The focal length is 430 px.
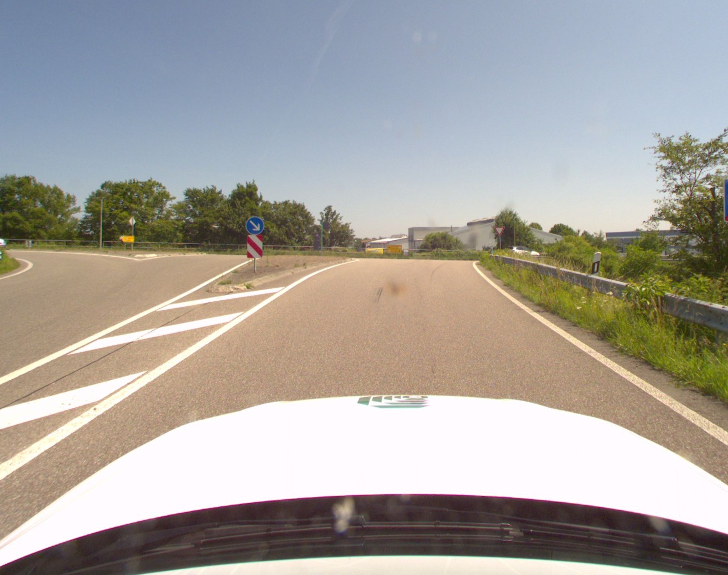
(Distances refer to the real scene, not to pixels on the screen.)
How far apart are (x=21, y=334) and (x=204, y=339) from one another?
3064mm

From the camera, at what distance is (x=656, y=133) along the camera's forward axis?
13105 mm

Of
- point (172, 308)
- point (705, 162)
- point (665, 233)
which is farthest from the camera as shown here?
point (665, 233)

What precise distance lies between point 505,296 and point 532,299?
2.57ft

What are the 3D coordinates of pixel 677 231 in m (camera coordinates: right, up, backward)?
(9.19, 1.62, -12.05)

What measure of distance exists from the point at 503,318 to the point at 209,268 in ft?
45.6

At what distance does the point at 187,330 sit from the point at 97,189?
185 feet

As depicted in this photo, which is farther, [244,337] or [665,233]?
[665,233]

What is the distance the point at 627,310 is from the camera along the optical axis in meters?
6.63

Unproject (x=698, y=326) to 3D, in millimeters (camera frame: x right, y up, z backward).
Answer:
(4407, -502, -5561)

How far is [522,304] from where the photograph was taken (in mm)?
9532

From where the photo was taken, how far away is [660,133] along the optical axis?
42.9 feet

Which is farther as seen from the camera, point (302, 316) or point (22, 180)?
point (22, 180)

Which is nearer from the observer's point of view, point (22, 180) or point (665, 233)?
point (665, 233)

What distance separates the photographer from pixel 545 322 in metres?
7.52

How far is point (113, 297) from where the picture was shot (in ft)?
35.4

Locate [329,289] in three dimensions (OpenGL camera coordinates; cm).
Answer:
(-89, -1, -1167)

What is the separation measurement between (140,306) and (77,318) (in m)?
1.20

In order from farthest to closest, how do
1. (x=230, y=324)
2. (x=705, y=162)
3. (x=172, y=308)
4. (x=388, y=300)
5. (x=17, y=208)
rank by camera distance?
(x=17, y=208) → (x=705, y=162) → (x=388, y=300) → (x=172, y=308) → (x=230, y=324)

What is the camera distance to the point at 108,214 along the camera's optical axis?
5338cm

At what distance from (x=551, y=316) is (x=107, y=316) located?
8.33 metres

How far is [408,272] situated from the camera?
16.8m

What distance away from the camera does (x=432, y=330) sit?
689cm
